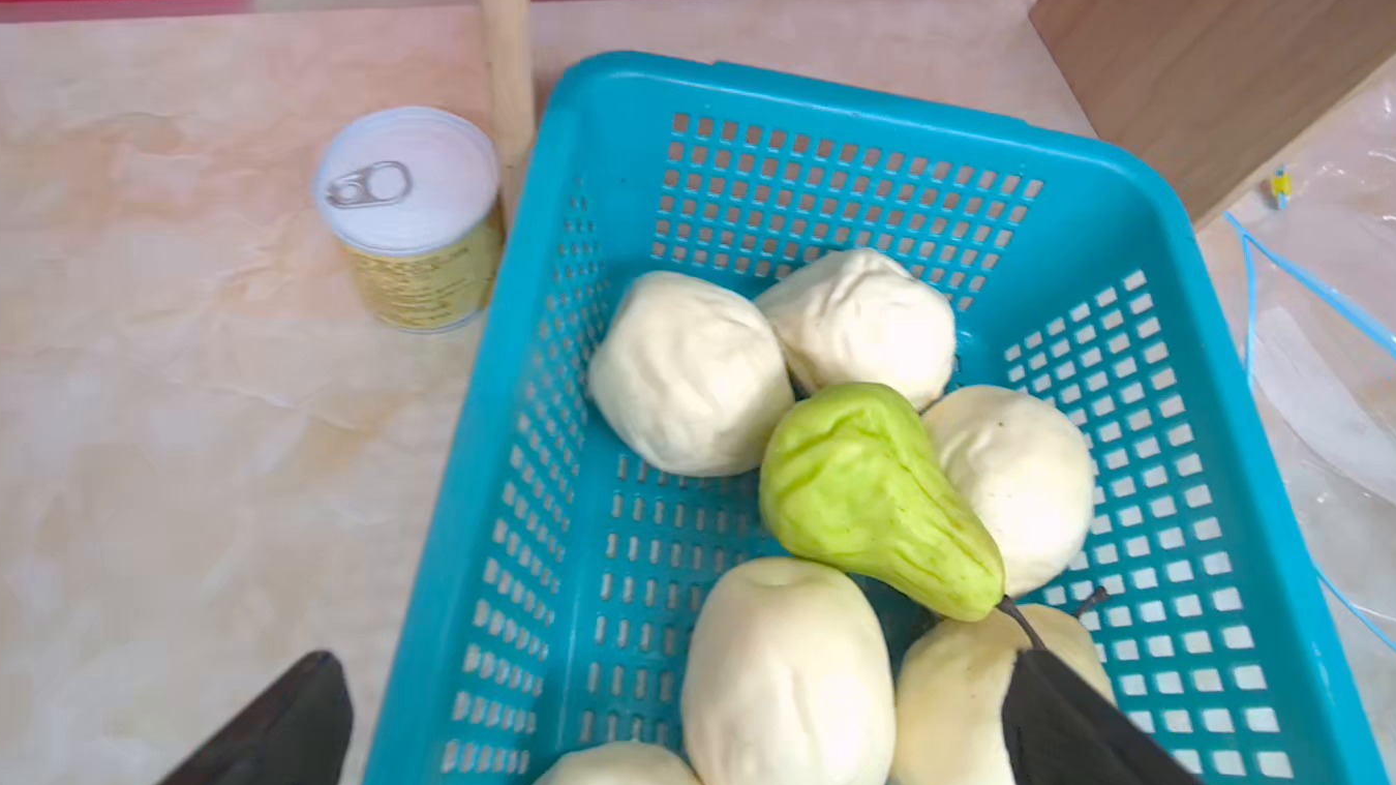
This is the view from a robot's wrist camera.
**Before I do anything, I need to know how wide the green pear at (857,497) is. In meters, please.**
0.053 m

